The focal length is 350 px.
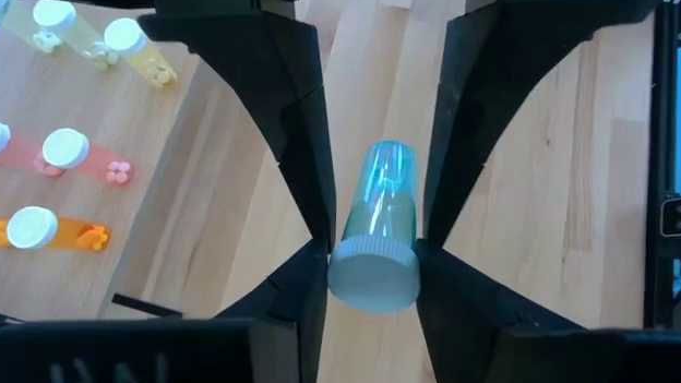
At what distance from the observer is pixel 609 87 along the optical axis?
470 mm

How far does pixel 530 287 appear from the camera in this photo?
40.5cm

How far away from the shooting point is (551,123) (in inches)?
17.87

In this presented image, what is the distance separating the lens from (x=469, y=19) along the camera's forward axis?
81 mm

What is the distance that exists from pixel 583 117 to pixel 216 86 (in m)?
0.49

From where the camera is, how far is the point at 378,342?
1.297 ft

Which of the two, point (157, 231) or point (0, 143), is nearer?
point (0, 143)

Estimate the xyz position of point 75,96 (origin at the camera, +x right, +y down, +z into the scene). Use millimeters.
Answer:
(-236, -84, 313)

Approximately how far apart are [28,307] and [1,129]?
135 mm

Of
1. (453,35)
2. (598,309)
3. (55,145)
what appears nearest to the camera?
(453,35)

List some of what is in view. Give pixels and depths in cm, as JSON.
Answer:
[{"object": "pale blue-green bottle", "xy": [379, 213], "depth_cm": 10.9}]

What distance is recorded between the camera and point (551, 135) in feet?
1.48

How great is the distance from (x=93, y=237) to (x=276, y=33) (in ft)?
0.88

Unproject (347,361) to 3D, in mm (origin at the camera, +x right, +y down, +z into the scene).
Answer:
(8, 190, 391)

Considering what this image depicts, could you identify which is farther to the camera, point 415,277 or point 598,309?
point 598,309

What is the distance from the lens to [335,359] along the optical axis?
1.287 feet

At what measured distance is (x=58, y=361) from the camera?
36 mm

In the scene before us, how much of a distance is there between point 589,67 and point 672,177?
0.572ft
